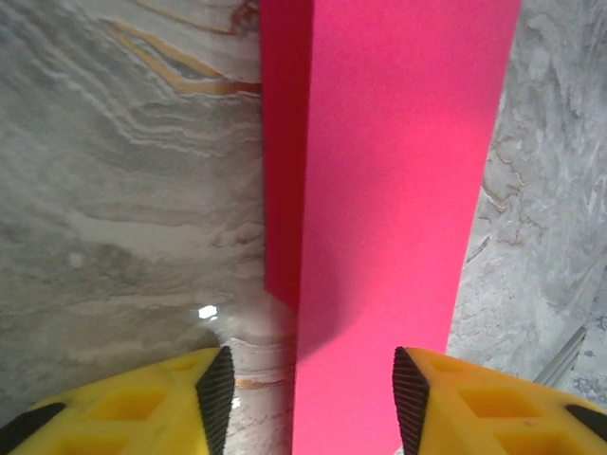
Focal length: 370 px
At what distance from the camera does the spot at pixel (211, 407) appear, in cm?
7.5 cm
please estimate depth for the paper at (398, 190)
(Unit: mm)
98 mm
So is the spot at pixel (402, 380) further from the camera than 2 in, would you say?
yes
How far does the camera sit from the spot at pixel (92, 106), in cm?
6.0 cm
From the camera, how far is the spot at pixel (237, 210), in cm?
8.5 cm
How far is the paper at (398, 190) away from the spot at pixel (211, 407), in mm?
68 mm
